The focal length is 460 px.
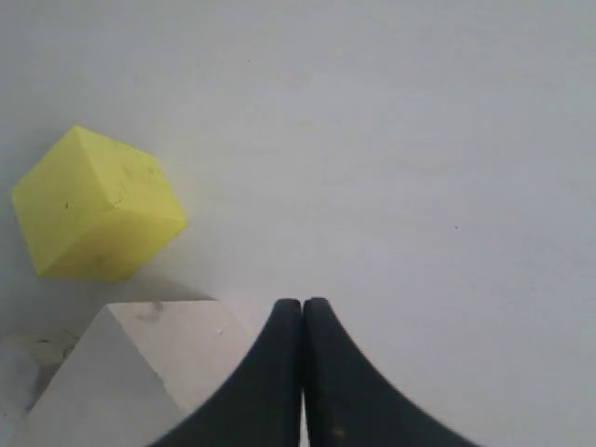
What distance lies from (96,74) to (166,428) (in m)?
0.262

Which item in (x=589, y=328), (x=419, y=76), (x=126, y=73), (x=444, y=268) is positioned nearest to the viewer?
(x=589, y=328)

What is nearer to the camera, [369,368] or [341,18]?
[369,368]

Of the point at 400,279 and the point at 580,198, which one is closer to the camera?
the point at 580,198

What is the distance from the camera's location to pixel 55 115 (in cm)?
34.7

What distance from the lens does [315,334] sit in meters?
0.095

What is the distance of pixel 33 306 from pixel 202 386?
0.200 metres

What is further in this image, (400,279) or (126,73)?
(126,73)

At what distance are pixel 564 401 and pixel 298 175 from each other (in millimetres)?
155

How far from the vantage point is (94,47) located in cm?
34.2

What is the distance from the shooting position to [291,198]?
248mm

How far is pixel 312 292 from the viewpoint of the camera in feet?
0.763

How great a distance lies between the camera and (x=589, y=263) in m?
0.184

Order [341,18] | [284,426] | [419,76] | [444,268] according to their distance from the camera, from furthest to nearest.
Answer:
[341,18], [419,76], [444,268], [284,426]

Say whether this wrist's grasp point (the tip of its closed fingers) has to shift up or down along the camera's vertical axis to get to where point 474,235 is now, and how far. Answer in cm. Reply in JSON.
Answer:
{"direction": "up", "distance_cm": 2.1}

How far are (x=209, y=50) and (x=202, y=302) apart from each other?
6.21 inches

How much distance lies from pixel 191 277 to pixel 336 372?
198 millimetres

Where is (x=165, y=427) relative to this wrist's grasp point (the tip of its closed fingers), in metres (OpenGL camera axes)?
(-0.049, -0.046, -0.046)

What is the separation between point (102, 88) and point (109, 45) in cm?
3.4

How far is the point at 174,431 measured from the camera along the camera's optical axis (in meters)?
0.063

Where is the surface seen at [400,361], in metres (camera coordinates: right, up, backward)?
(0.047, -0.070, -0.208)

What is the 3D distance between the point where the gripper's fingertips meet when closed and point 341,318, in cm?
10.8

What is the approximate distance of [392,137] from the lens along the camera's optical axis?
229mm

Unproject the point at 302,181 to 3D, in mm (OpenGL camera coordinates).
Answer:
(3, 13, -247)

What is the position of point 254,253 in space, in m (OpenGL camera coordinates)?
(-0.023, -0.026, -0.252)

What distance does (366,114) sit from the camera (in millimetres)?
238

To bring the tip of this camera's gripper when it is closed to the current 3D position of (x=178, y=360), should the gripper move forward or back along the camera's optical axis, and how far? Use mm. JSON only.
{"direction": "forward", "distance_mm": 66}
